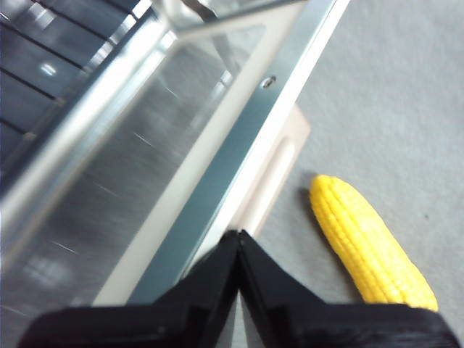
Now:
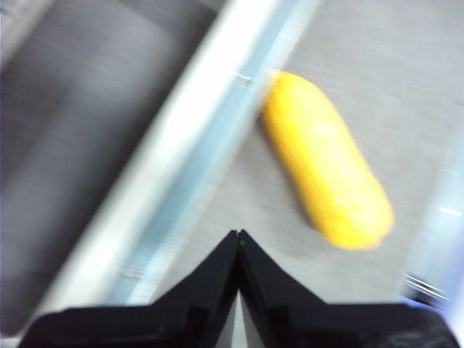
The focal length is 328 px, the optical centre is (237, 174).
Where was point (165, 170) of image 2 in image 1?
hidden
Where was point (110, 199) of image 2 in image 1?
hidden
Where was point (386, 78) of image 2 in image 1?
[415, 175]
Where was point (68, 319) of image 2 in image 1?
on the gripper
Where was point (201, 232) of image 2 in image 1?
hidden
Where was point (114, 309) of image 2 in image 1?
on the gripper
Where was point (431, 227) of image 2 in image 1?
out of view
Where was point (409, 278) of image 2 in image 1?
out of view
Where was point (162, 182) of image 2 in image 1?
hidden
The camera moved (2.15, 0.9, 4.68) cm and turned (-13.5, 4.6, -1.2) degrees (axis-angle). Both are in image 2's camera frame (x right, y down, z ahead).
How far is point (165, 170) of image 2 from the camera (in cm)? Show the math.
In image 1: hidden, so can't triangulate
Estimated depth ≈ 18.8 cm
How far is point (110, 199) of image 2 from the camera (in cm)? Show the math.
In image 1: hidden, so can't triangulate
Estimated depth ≈ 21.8 cm
